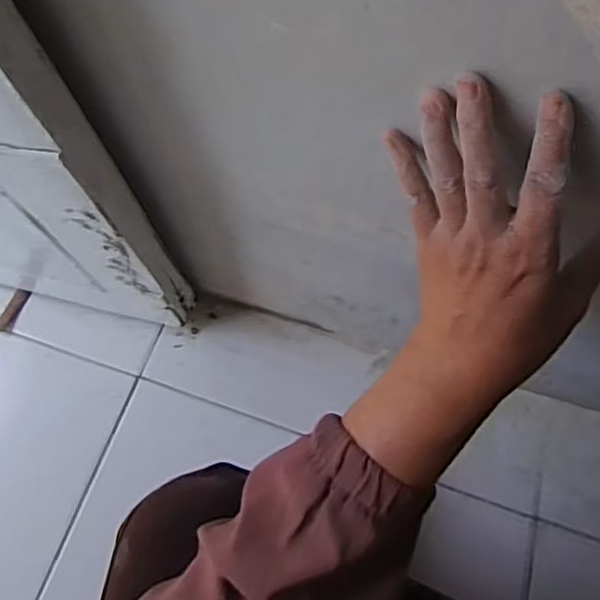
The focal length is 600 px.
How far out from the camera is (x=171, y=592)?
1.200 feet

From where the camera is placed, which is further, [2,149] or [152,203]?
[152,203]

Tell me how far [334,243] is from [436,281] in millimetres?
146

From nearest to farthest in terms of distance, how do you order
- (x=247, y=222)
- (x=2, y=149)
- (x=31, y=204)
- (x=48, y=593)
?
(x=2, y=149) < (x=31, y=204) < (x=247, y=222) < (x=48, y=593)

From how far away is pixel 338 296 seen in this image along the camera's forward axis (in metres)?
0.572

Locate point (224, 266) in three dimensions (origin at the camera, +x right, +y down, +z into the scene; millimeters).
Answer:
(-71, -37, 573)

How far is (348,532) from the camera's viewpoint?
1.092ft

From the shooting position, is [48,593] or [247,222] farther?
[48,593]

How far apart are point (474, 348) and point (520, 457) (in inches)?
13.56

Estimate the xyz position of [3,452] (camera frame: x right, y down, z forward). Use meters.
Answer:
(-0.302, 0.146, 0.660)

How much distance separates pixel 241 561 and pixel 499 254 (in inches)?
8.05

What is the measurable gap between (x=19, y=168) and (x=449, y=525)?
1.554 feet

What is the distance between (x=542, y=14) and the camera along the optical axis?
20.6 centimetres

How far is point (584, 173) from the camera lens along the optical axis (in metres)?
0.285

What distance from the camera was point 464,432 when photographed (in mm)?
333

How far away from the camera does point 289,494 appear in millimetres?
357

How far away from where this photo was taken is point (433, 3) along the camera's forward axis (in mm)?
215

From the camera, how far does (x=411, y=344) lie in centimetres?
33.6

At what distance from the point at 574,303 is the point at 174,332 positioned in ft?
1.468

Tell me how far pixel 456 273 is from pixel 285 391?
35.8cm

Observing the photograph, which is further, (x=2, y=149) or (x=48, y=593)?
(x=48, y=593)

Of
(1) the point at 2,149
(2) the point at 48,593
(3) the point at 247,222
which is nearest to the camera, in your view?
(1) the point at 2,149

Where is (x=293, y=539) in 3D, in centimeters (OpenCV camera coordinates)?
(-0.3, 11.8, 34.4)
